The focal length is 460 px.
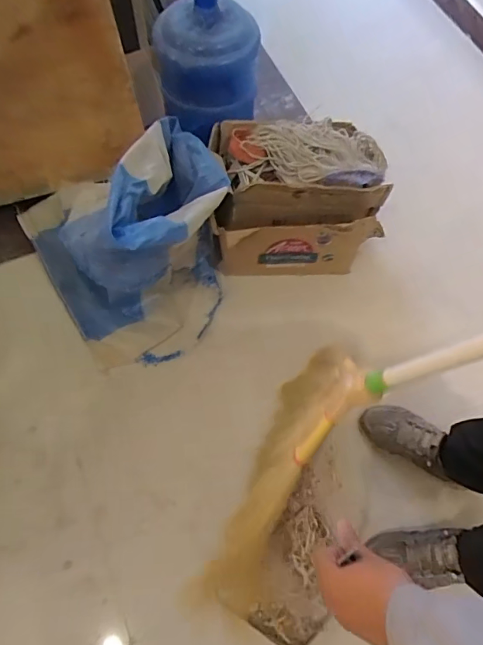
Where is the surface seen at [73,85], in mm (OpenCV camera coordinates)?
(-415, -587, 1144)

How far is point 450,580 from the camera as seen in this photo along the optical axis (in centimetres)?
88.4

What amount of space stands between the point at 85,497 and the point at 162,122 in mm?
825

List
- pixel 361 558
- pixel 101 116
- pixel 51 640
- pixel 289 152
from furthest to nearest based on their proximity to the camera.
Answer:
1. pixel 101 116
2. pixel 289 152
3. pixel 51 640
4. pixel 361 558

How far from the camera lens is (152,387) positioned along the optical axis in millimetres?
1059

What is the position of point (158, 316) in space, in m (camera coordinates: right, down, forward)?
(-0.212, -0.014, 1.176)

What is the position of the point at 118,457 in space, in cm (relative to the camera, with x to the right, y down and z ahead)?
(-27.1, 29.9, 102.3)

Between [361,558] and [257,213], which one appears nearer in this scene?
[361,558]

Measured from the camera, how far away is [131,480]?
1.017 m

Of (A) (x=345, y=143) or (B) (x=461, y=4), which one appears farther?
(B) (x=461, y=4)

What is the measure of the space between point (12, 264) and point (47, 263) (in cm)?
8.6

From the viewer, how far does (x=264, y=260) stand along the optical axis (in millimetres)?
1173

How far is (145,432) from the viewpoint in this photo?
104.0 centimetres

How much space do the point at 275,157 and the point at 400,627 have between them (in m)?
0.966

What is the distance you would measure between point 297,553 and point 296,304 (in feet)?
1.911

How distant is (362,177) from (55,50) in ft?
2.553

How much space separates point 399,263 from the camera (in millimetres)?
1270

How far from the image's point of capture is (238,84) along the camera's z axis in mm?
1152

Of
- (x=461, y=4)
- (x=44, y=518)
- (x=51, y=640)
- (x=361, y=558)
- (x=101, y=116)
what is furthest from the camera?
(x=461, y=4)

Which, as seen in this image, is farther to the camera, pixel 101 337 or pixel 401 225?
pixel 401 225

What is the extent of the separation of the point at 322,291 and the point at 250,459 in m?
0.473

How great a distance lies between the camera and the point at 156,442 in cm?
104.4

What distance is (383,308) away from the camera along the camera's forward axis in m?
1.240
